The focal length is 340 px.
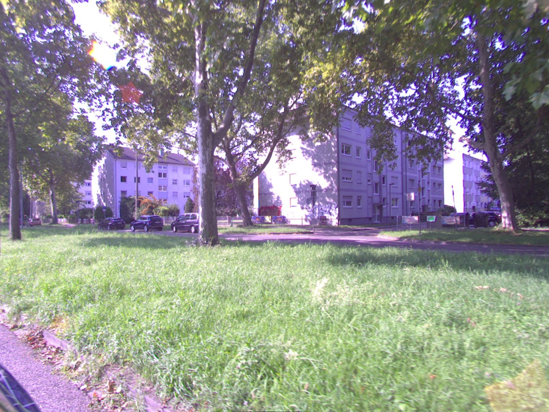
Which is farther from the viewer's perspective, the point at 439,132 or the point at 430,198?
the point at 430,198

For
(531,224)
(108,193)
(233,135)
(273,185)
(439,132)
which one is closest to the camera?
(233,135)

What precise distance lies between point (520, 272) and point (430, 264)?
5.04 ft

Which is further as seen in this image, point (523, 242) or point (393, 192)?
point (393, 192)

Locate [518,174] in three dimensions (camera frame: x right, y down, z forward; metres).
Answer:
(17.16, -2.17, 24.11)

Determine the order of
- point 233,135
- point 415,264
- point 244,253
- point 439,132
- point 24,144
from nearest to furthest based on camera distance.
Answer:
1. point 415,264
2. point 244,253
3. point 233,135
4. point 439,132
5. point 24,144

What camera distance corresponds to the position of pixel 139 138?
29735 millimetres

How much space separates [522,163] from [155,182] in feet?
211

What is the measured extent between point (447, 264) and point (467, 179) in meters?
73.6

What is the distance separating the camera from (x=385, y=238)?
21.0m

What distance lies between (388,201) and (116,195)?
50637 millimetres

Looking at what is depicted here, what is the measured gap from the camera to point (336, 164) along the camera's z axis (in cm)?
3578

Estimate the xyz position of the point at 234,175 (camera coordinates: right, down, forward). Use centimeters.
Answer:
(-359, -261, 3070)

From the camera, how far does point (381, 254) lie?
352 inches

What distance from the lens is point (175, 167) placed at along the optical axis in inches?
2987

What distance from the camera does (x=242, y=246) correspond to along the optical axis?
1145 centimetres

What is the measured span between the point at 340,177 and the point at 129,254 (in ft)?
97.1

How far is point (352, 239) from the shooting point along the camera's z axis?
19850 mm

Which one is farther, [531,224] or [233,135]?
[531,224]

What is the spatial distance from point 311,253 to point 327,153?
2881cm

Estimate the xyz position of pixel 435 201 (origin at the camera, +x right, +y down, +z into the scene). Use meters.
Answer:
(26.58, -0.82, 56.59)

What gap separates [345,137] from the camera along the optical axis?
3712 cm

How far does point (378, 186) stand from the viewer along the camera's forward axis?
1698 inches
